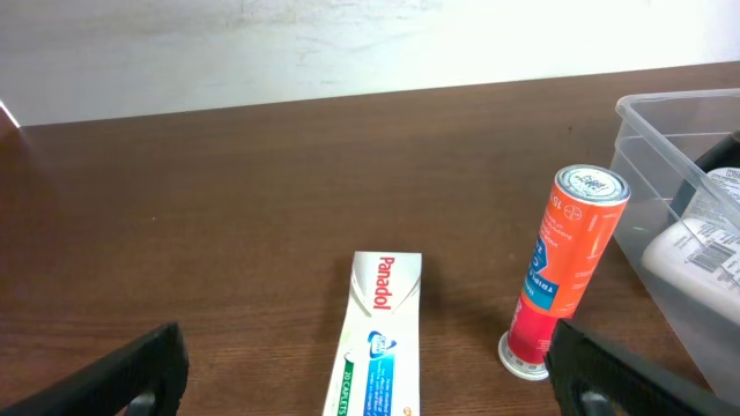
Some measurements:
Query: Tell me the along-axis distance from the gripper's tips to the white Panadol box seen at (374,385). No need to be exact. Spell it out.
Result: Seven centimetres
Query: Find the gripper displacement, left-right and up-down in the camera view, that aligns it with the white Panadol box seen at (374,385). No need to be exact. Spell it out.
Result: Zero centimetres to the right / ten centimetres down
